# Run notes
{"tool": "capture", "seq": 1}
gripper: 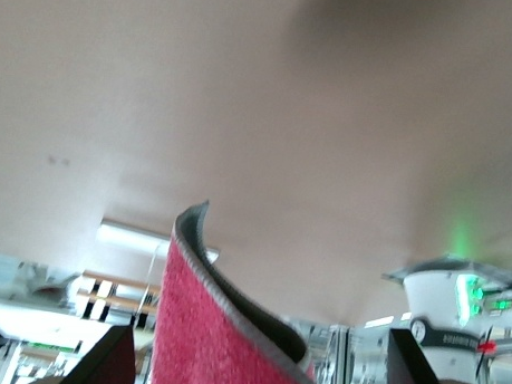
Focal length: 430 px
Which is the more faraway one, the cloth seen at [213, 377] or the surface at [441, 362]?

surface at [441, 362]

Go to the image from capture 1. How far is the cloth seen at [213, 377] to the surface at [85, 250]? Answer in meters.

0.943

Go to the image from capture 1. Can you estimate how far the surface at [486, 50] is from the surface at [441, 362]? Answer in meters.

0.576

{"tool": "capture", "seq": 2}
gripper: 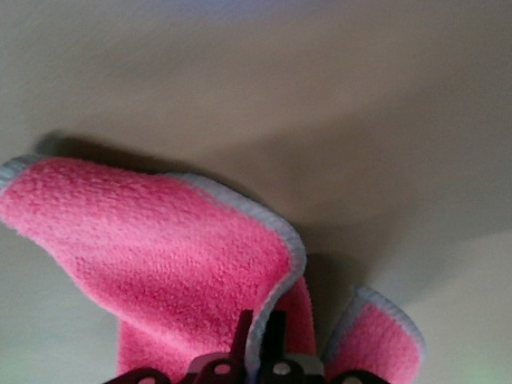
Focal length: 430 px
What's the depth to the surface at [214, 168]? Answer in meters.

0.139

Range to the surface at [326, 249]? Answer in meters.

0.168

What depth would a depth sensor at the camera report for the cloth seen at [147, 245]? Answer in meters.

0.153

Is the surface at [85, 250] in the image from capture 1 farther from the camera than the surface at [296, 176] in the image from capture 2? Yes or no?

Yes

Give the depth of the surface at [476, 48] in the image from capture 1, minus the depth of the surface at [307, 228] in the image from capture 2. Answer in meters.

0.177

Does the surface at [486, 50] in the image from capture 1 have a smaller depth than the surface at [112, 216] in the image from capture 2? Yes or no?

No

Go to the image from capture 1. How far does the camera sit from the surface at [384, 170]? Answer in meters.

0.523

